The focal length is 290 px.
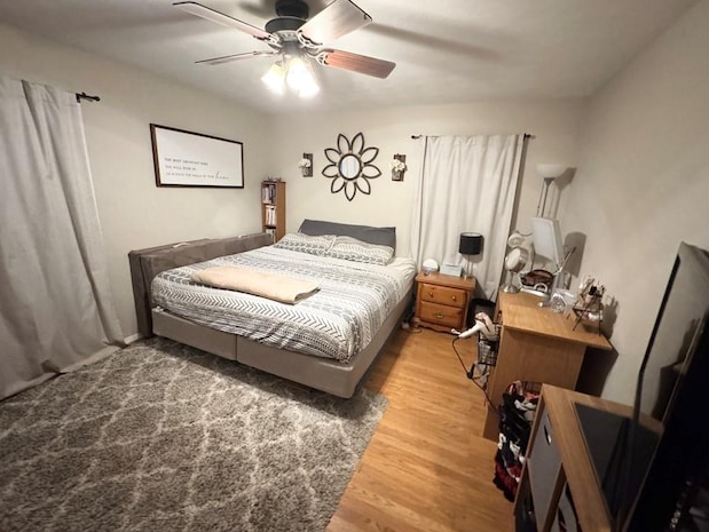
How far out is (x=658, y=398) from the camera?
27.9 inches

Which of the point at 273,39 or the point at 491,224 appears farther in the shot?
the point at 491,224

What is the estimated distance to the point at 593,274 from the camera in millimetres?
1930

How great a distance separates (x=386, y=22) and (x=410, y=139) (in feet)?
5.82

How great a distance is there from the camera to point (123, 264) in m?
2.53

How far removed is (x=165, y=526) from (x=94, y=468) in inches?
21.5

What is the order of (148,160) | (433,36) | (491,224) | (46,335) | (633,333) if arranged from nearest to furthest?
(633,333) < (433,36) < (46,335) < (148,160) < (491,224)

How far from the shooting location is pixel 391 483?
1.50m

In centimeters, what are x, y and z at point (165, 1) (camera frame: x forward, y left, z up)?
(152, 99, 139)

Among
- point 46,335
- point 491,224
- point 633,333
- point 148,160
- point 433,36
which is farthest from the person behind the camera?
point 491,224

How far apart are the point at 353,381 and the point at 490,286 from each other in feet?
6.74

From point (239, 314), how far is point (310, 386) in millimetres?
706

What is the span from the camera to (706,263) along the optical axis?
0.74m

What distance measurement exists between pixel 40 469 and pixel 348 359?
1.61 metres

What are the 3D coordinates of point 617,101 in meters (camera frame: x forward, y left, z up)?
(2.00, -1.79, 1.12)

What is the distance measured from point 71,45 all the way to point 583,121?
164 inches

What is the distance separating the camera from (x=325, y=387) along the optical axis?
1932mm

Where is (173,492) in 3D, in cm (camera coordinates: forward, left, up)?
(138, 85, -106)

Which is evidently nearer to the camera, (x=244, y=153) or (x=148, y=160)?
(x=148, y=160)

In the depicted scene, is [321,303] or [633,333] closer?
[633,333]

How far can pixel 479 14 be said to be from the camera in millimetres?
1466

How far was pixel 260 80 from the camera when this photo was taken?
8.56ft

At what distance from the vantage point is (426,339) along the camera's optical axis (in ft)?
9.83
